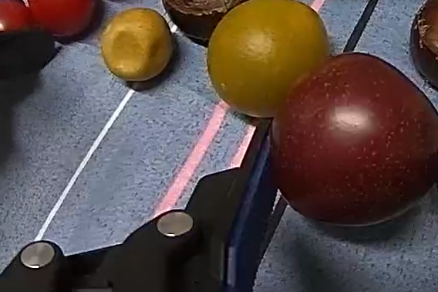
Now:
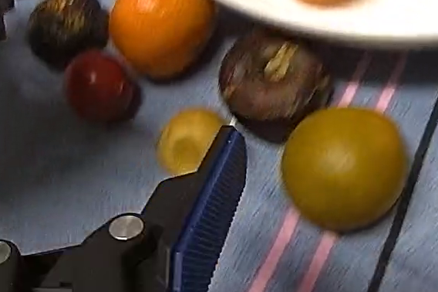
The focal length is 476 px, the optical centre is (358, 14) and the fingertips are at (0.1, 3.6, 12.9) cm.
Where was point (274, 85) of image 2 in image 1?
out of view
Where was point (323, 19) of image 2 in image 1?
out of view
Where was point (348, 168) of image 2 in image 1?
[268, 53]
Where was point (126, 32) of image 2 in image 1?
out of view
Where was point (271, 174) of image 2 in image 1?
[202, 66]
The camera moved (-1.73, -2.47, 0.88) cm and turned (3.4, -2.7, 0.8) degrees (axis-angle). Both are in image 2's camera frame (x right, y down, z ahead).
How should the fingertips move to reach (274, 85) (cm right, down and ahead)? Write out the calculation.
Same point in image 1: out of view, so can't triangulate
Estimated depth ≈ 16.3 cm
Right of the camera = (x - centre x) · depth / focal length = (274 - 358) · 16.3 / 476 = -2.9 cm
Down from the camera = (y - centre y) · depth / focal length = (85 - 14) · 16.3 / 476 = 2.4 cm
From the fingertips = (right, down, depth) - fingertips = (-2.9, 2.4, 16.3) - (0.1, 3.6, 12.9) = (-3.0, -1.2, 3.4) cm
If I closed now, would that point be between the fingertips? no
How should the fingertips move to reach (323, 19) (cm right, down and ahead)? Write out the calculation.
Same point in image 1: out of view, so can't triangulate
Estimated depth ≈ 15.7 cm
Right of the camera = (x - centre x) · depth / focal length = (323 - 358) · 15.7 / 476 = -1.2 cm
Down from the camera = (y - centre y) · depth / focal length = (19 - 14) · 15.7 / 476 = 0.2 cm
From the fingertips = (right, down, depth) - fingertips = (-1.2, 0.2, 15.7) - (0.1, 3.6, 12.9) = (-1.3, -3.4, 2.8) cm
If I closed now, would that point be between the fingertips? no
